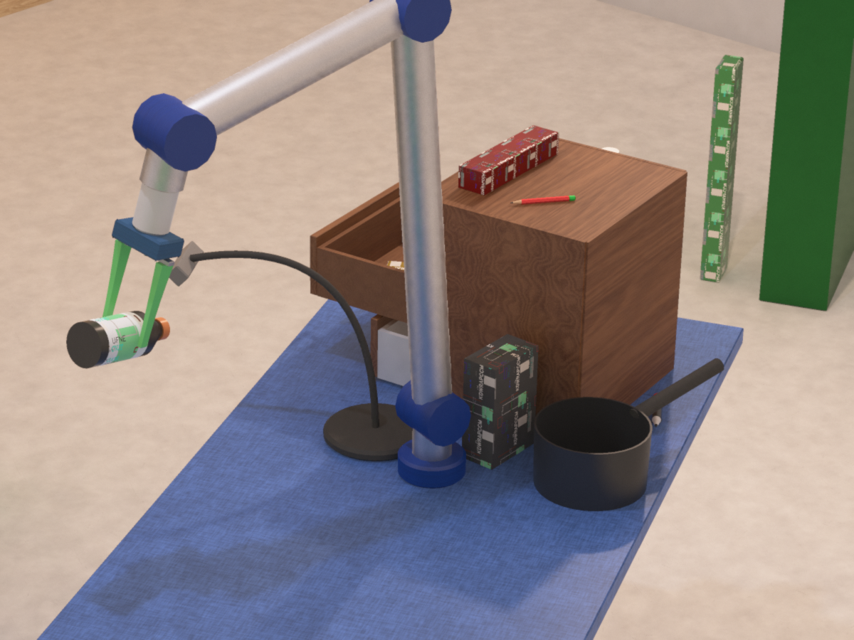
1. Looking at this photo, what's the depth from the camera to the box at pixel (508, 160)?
380 centimeters
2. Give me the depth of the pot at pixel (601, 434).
375 centimeters
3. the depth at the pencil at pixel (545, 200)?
375 centimeters
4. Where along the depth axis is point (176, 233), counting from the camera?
622 centimeters
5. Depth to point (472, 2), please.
776 centimeters
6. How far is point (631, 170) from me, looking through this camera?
386 centimeters
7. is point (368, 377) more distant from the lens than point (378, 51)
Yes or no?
no
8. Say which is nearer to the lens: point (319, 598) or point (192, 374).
point (319, 598)
